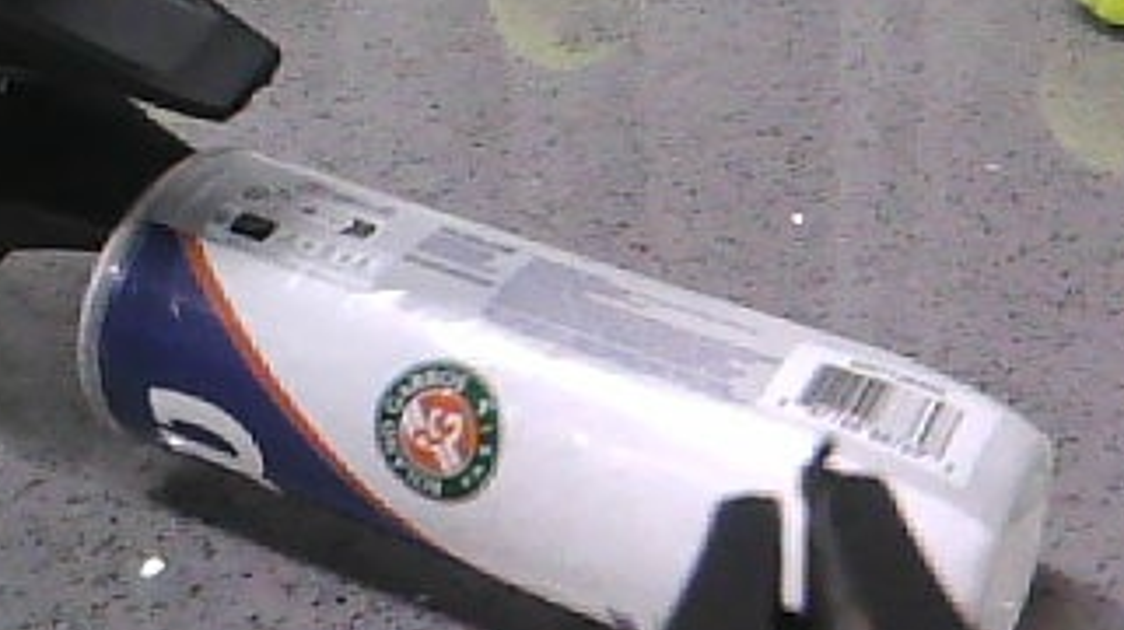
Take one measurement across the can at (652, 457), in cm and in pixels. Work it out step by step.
True size ≈ 20.9 cm
Opposite edges: (91, 282), (1030, 576)
Apparent size = √((1030 − 91)² + (576 − 282)²) = 984 px
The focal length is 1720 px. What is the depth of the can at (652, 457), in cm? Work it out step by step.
Depth = focal length × true size / apparent size = 1720 × 20.9 / 984 = 36.5 cm
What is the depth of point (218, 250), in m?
0.37
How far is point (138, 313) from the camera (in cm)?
37.0
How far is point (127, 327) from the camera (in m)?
0.37
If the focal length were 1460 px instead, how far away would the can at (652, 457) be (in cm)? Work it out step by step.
Depth = focal length × true size / apparent size = 1460 × 20.9 / 984 = 31.0 cm
